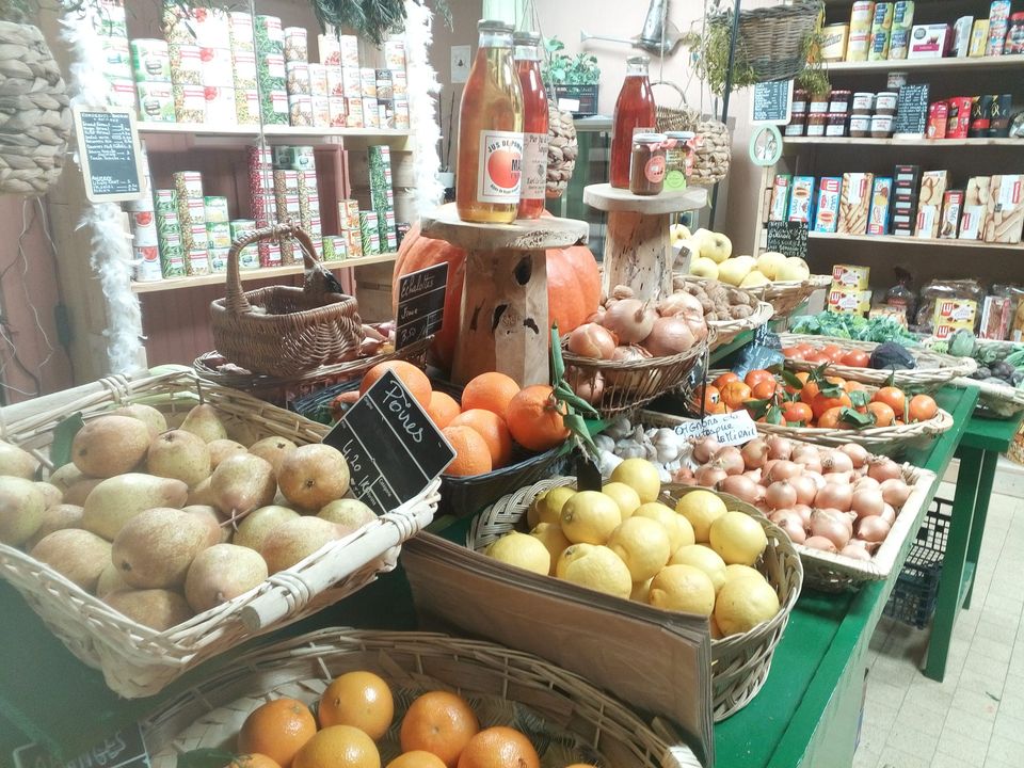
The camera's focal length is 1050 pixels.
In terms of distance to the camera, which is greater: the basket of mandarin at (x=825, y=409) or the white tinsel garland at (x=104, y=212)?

white tinsel garland

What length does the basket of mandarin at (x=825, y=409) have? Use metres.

0.50

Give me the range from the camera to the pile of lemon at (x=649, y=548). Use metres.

1.32

